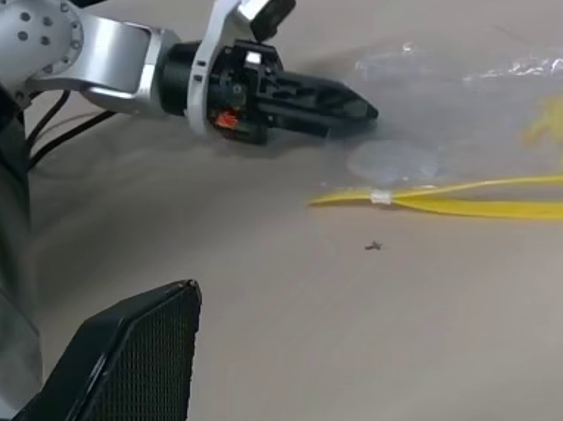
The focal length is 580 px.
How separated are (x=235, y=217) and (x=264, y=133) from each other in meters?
0.075

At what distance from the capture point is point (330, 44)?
1.626 ft

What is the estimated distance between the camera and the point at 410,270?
0.941 feet

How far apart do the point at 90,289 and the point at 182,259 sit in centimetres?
5.5

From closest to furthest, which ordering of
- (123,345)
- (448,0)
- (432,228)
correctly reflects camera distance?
(123,345) < (432,228) < (448,0)

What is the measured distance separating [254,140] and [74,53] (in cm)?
12.9

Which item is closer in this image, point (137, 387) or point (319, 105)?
point (137, 387)

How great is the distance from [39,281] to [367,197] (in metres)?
0.203

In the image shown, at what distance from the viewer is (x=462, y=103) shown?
0.381 m

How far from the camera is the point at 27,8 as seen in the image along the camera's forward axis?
14.93 inches

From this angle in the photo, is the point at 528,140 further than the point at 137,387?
Yes

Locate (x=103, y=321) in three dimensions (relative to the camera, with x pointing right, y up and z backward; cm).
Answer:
(-2.3, -1.5, -7.9)

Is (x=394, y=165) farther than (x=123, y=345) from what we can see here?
Yes

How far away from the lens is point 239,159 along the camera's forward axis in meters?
0.406

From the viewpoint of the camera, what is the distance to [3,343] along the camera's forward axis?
3.149 feet

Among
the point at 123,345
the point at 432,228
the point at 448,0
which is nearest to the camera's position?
the point at 123,345

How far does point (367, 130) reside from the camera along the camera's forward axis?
1.288 feet

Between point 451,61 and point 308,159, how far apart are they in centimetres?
14.0

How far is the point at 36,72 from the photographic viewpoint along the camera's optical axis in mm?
385

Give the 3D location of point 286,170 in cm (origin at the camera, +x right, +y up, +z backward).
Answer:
(0.5, 2.6, -38.3)

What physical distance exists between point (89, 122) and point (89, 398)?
1.495 feet

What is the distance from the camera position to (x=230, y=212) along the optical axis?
1.193 feet

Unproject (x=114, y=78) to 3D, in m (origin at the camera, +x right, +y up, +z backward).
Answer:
(-0.109, 0.086, -0.396)
